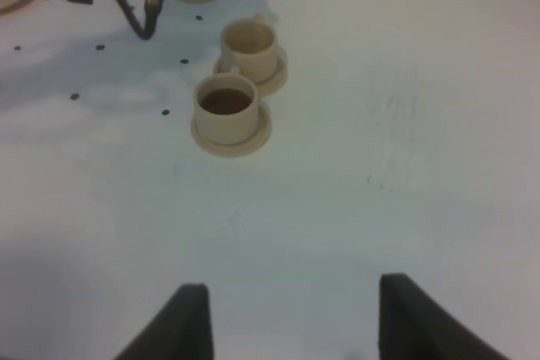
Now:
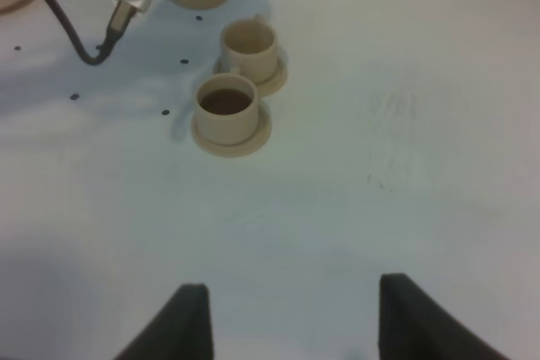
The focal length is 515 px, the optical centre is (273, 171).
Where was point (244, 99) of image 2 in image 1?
[244, 99]
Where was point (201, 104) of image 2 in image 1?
[201, 104]
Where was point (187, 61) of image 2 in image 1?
[187, 61]
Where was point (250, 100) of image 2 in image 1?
[250, 100]
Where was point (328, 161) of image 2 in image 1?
[328, 161]
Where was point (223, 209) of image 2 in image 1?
[223, 209]
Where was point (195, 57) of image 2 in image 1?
[195, 56]
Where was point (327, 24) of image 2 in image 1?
[327, 23]
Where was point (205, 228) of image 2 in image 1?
[205, 228]
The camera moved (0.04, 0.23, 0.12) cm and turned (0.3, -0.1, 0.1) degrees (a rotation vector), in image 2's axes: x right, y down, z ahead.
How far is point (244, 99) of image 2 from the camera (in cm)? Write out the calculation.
In image 1: (244, 99)
Lens distortion: small
Corrected for the turn = (244, 99) rotated by (-0.3, 0.1, -0.1) degrees = (245, 102)
Parallax in y = 102 − 99 = 3 px, too small to triangulate
Depth ≈ 44.3 cm
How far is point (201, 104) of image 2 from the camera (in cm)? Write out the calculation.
In image 1: (201, 104)
Lens distortion: small
Corrected for the turn = (201, 104) rotated by (-0.3, 0.1, -0.1) degrees = (202, 107)
Parallax in y = 107 − 104 = 3 px, too small to triangulate
Depth ≈ 43.1 cm
